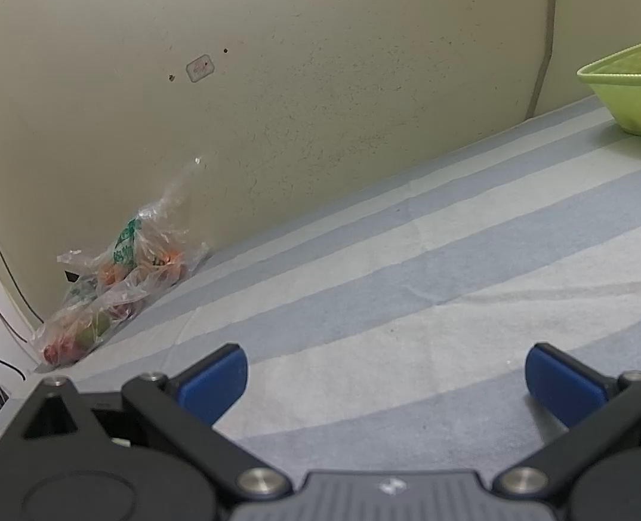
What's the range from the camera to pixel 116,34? Its depth is about 467 mm.
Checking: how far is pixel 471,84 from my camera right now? Somewhere near 442 mm.
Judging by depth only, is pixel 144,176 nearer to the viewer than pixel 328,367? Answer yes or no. no
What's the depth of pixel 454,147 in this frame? I'd estimate 480 mm.
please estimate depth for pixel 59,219 Its depth is about 595 mm.
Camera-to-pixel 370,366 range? Maybe 208 mm.
